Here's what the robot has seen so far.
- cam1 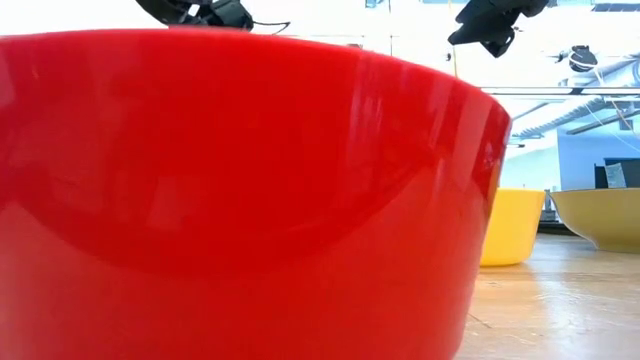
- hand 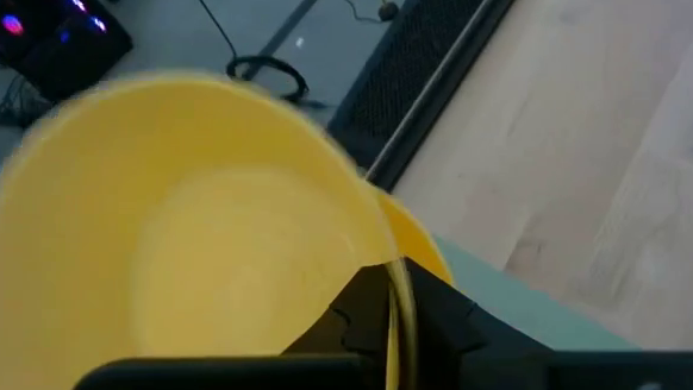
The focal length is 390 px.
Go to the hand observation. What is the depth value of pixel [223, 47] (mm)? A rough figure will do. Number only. 1820
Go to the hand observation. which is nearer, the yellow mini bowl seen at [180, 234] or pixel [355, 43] yellow mini bowl seen at [180, 234]
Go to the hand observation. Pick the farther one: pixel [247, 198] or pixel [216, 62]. pixel [216, 62]
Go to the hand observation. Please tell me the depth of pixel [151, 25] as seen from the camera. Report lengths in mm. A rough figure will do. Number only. 2039
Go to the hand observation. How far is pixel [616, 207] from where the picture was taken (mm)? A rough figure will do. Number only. 295
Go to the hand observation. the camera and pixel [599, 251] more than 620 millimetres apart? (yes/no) No
